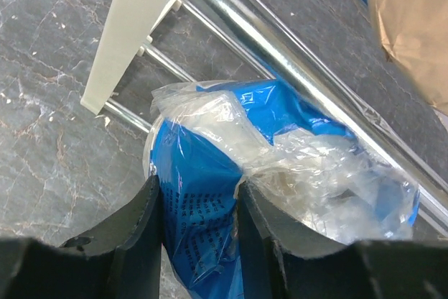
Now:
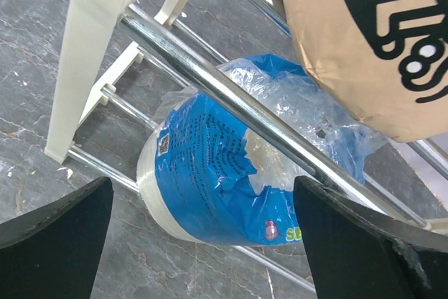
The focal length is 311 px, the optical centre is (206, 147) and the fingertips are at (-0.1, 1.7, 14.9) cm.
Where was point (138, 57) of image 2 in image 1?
[176, 3]
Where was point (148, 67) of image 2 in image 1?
[186, 14]
